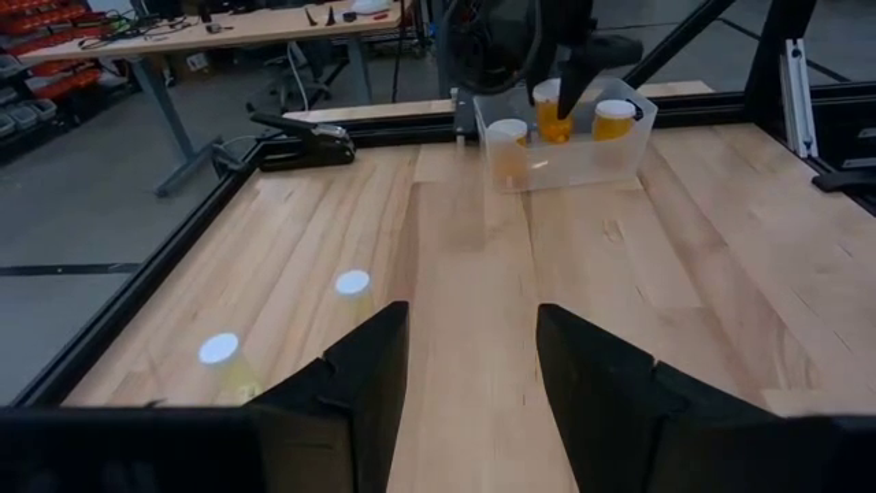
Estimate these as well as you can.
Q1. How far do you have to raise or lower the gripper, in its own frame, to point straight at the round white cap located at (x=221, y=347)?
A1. down 10.7 centimeters

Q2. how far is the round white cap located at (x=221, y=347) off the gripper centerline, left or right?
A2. left 15.9 centimeters

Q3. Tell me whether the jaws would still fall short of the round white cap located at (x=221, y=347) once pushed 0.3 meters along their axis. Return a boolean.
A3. false

